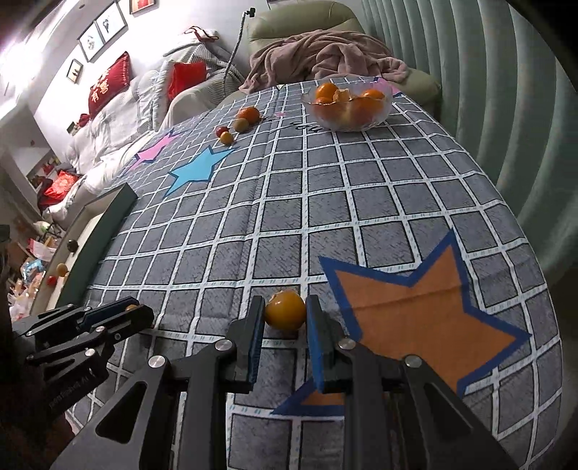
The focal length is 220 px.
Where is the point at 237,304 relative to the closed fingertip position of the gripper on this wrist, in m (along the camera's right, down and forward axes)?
(-0.033, 0.002, 0.016)

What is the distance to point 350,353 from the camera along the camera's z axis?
7.4 centimetres

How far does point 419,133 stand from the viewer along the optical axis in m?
0.216

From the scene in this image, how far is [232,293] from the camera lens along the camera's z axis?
6.00 inches

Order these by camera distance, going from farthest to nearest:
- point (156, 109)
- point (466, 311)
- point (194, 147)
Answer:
1. point (156, 109)
2. point (194, 147)
3. point (466, 311)

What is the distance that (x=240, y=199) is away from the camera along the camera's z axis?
218 millimetres

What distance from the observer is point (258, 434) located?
0.089 m

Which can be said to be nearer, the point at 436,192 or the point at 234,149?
the point at 436,192

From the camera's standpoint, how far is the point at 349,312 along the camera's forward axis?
0.402 ft

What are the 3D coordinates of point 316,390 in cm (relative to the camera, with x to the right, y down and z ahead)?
(1.8, 7.6, 10.0)

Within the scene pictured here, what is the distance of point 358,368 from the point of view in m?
0.064

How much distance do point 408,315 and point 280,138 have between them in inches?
10.51

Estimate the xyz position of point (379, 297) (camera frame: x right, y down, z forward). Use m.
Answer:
(0.058, 0.030, 0.123)

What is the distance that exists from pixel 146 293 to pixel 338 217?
183mm

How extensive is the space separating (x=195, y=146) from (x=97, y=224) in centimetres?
23.1

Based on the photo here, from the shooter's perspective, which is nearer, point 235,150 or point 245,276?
point 245,276

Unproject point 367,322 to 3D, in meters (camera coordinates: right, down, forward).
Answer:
(0.048, 0.043, 0.116)

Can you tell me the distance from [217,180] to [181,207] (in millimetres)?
55

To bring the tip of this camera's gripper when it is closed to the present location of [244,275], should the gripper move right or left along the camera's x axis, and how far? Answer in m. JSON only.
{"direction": "left", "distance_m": 0.030}

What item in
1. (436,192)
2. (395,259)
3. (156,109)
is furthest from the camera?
(156,109)

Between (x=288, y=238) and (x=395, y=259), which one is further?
(x=288, y=238)

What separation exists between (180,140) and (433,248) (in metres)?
0.545

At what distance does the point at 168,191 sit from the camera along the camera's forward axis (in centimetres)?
28.9

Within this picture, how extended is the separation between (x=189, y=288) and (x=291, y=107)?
378mm

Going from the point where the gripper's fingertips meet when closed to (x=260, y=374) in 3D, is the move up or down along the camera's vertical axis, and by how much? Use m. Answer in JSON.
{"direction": "down", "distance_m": 0.036}

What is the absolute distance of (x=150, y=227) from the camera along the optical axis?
242 millimetres

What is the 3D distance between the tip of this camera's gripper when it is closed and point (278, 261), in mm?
40
